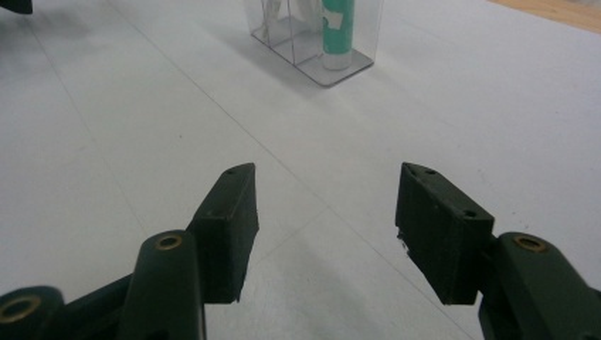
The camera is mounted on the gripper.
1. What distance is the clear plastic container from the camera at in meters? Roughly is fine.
0.23 m
